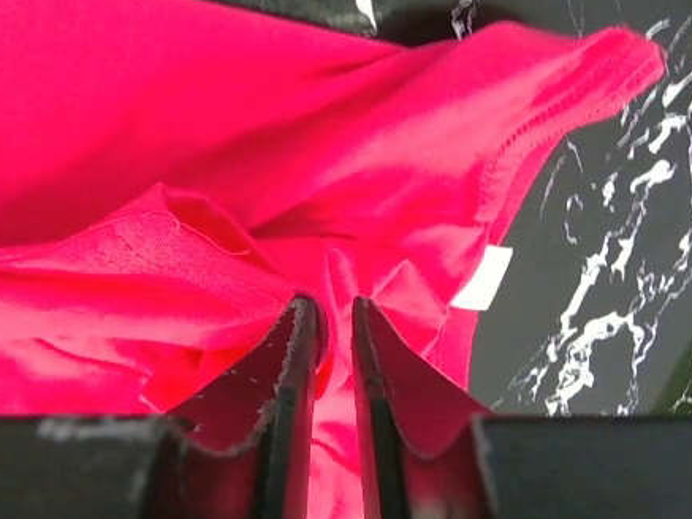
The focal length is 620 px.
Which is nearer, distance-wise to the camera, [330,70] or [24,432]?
[24,432]

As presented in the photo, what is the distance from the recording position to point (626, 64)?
180 millimetres

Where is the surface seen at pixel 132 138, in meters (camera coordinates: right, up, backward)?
(-0.061, 0.035, -0.175)

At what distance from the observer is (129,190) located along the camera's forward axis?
18.0cm

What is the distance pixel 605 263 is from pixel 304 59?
172mm

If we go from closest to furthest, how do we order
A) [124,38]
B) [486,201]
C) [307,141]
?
1. [124,38]
2. [307,141]
3. [486,201]

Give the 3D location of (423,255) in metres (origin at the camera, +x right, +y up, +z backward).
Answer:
(0.025, 0.001, -0.202)

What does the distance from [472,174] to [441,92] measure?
33 mm

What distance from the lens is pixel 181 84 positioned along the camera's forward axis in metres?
0.173

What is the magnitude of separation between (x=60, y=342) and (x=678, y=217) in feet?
0.848

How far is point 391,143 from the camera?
180mm

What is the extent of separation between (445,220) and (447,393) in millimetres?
118

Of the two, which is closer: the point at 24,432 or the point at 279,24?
the point at 24,432

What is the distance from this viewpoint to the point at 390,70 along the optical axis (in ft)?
0.616

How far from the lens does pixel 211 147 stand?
0.597 ft

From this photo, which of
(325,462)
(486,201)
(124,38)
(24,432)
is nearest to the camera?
(24,432)

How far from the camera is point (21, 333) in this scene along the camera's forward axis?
0.167 metres

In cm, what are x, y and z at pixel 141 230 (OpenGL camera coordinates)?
(-5.2, 0.8, -15.8)

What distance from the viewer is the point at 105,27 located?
0.522ft

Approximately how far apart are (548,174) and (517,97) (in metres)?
0.069

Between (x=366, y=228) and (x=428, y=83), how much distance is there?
4.8 centimetres

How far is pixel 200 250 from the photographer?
0.163 metres

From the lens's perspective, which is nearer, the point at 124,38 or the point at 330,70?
the point at 124,38
